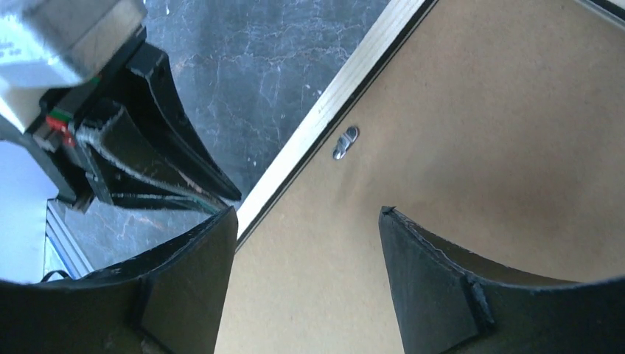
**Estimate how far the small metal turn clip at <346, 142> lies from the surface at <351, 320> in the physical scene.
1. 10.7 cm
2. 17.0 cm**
1.

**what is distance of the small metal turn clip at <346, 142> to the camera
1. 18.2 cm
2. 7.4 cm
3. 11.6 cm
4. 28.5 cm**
1.

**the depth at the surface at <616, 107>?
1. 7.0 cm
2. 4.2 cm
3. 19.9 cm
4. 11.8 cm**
4.

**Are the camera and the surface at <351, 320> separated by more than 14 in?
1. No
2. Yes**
1.

